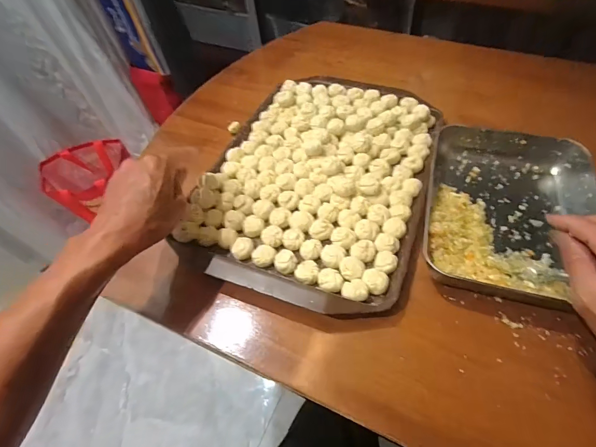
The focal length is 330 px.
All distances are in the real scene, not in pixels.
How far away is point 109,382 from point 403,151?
1224 millimetres

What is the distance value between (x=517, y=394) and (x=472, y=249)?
5.99 inches

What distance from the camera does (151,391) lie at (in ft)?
3.717

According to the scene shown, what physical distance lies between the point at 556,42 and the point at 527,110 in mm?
219

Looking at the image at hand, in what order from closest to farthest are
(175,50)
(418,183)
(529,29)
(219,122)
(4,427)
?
(4,427), (418,183), (219,122), (529,29), (175,50)

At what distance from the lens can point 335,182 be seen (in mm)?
458

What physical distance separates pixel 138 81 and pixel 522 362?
1.653 meters

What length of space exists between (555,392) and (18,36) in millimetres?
1637

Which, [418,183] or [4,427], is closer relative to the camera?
[4,427]

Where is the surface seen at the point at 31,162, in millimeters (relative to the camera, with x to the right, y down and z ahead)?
(-985, -228, 1305)

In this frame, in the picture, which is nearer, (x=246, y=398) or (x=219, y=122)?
(x=219, y=122)

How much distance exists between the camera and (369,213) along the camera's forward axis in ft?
1.405

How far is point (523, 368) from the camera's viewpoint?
32.0cm

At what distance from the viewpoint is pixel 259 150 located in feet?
1.701

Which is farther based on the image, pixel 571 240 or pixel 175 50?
pixel 175 50

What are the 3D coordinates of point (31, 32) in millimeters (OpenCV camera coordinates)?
(-883, -637, 1171)

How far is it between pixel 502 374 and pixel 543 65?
0.547 m

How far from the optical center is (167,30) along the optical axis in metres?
1.304

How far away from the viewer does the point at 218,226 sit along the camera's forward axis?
44.4 cm

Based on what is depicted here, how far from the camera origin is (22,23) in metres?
1.147

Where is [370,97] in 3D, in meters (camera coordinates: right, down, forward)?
(0.123, -0.213, 0.557)

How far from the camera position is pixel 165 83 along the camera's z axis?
1396mm

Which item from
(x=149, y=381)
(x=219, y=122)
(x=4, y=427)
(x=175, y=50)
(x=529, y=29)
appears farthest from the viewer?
(x=175, y=50)
